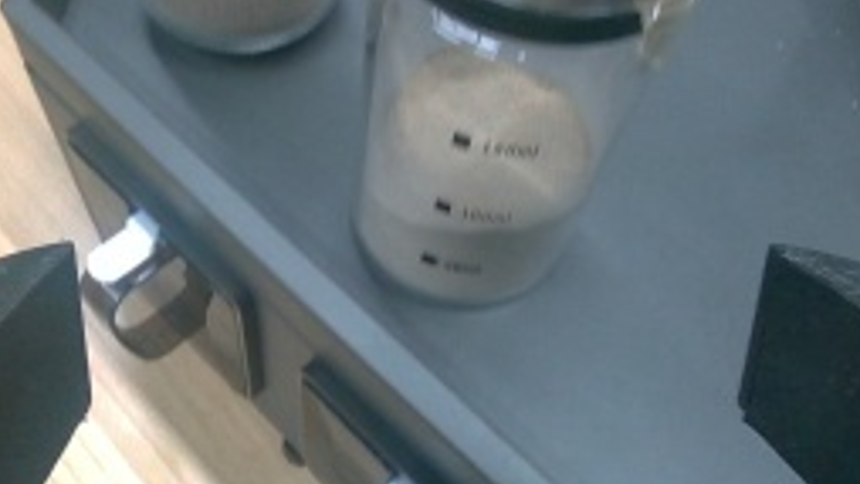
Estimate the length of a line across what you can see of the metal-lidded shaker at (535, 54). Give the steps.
Real size ≈ 5.1 cm
Edges: (369, 29), (647, 72)
Size in the image = √((647 − 369)² + (72 − 29)²) = 281 px
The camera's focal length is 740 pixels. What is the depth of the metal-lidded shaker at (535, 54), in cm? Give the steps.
Distance = focal length × real size / size in the image = 740 × 5.1 / 281 = 13.4 cm
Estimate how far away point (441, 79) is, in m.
0.130
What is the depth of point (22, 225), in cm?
32.9
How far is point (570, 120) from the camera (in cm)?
13.1
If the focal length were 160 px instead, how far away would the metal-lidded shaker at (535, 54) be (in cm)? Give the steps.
Distance = focal length × real size / size in the image = 160 × 5.1 / 281 = 2.9 cm
